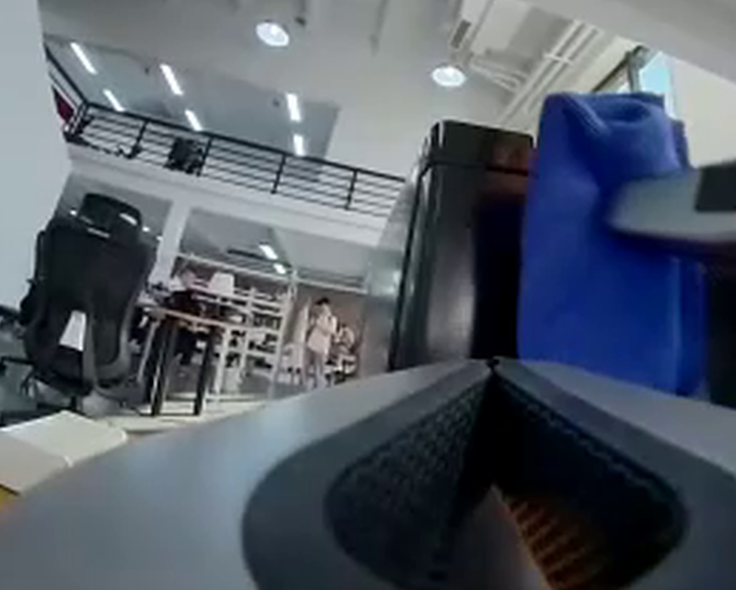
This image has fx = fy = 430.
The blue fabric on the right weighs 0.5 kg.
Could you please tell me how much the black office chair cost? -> Sorry, the photo can't tell me that.
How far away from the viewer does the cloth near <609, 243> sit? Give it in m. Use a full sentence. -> The camera depth at the cloth near <609, 243> is 0.163 meters.
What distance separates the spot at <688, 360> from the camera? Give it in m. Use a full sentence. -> Along the camera's viewing axis, the spot at <688, 360> is 0.152 meters out.
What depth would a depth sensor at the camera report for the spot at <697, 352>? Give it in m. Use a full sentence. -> The camera depth at the spot at <697, 352> is 0.151 meters.
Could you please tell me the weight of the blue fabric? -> The blue fabric weighs 0.5 kg.
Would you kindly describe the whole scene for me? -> The view is tilted, with a grey and black gripper across the bottom and a blue cloth beside a dark, boxy object on the right. Further back there are a black office chair, a table, shelves and a person standing. Above them are a railed upper level and ceiling lights.
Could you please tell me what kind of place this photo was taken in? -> It appears to be a bright indoor workspace with an upper level behind a railing.
